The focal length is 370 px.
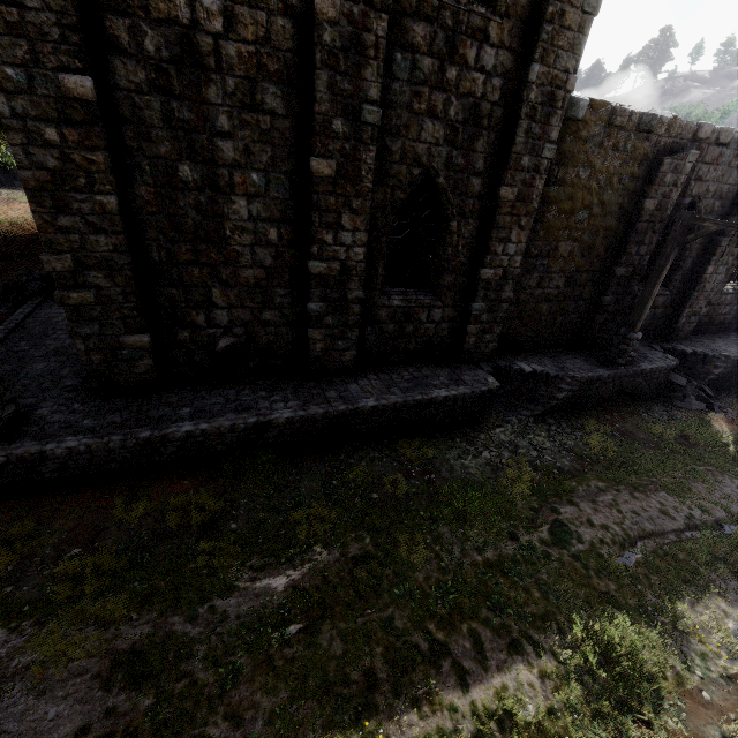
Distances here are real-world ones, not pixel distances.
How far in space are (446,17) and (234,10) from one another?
396cm

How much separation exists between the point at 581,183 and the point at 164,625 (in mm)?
13213

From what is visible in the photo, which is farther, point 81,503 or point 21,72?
point 81,503

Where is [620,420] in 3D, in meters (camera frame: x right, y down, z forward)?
(8.07, 1.64, 11.82)

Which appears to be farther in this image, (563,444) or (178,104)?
(563,444)

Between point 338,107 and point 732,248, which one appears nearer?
point 338,107

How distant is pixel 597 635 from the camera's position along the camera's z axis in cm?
583

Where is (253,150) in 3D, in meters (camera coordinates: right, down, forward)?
(-2.22, -4.18, 7.05)

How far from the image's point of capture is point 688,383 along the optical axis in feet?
46.1

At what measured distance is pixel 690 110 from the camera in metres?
31.3

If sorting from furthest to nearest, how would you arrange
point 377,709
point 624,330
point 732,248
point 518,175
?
1. point 732,248
2. point 624,330
3. point 518,175
4. point 377,709

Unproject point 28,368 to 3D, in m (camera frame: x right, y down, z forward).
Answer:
(-8.18, -0.01, 8.86)

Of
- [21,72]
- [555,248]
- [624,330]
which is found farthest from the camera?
[624,330]

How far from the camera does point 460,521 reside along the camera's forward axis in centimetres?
711

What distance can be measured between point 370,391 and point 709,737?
25.4 ft

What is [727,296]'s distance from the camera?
15.4 m

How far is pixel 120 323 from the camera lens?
7535 millimetres

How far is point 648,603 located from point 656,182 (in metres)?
10.9

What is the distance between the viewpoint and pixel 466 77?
25.4 feet

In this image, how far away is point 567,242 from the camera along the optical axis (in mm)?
10984

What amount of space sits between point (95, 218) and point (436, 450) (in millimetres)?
8536

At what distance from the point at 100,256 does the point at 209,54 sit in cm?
398

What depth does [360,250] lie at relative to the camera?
8414mm
